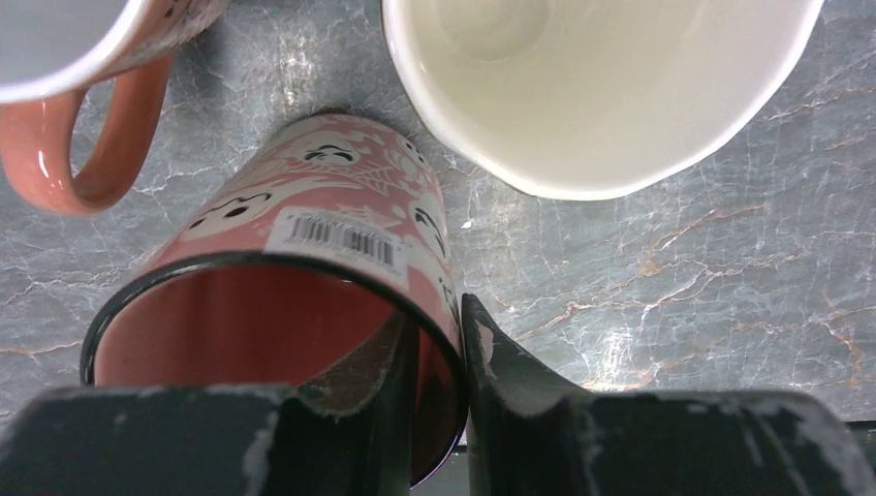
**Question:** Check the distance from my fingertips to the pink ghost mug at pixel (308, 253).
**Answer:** About 6.9 centimetres straight-line.

